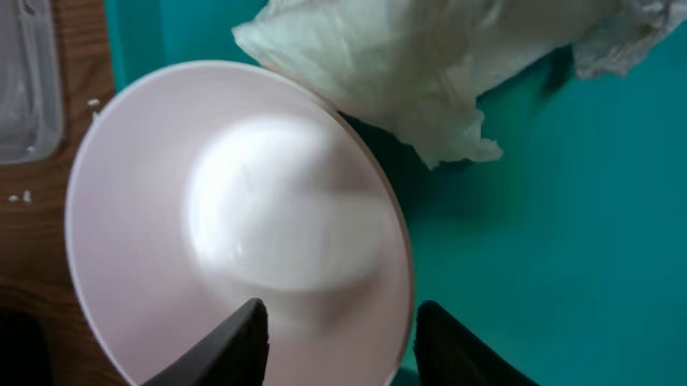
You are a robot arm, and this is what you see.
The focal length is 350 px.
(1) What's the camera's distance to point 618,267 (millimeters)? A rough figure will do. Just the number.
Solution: 118
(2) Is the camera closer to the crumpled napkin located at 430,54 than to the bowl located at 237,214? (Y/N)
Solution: Y
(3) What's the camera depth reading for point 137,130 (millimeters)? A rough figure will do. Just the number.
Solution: 119
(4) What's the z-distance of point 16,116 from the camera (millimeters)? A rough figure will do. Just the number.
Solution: 183
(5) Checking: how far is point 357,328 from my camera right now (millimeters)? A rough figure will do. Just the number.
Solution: 128
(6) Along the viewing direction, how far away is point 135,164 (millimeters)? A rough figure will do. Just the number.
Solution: 128
